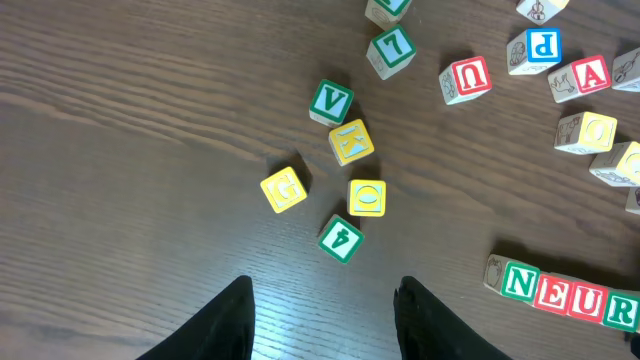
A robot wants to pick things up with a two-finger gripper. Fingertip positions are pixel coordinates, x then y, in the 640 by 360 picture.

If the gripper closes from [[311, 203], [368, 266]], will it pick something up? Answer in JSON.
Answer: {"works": true}

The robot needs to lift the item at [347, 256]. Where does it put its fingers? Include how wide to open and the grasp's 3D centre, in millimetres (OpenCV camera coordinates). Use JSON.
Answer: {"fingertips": [[315, 219], [363, 252]], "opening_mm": 53, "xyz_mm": [16, 50, 293]}

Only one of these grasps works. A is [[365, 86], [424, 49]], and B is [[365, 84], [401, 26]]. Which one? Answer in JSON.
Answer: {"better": "A", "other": "blocked"}

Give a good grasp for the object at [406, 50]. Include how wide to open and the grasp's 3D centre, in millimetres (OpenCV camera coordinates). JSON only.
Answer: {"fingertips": [[361, 72], [414, 40]], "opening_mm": 58, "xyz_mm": [61, -114, 299]}

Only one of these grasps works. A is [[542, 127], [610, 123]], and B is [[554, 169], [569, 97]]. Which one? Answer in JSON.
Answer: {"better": "A", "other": "blocked"}

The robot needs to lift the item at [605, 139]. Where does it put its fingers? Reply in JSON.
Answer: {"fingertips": [[557, 162], [598, 112]]}

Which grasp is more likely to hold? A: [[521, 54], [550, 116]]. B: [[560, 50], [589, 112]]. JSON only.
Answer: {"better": "B", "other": "misses"}

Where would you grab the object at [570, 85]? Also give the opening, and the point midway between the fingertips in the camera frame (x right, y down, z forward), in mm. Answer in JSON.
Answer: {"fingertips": [[563, 59], [580, 105]], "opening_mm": 46, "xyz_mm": [234, -91, 300]}

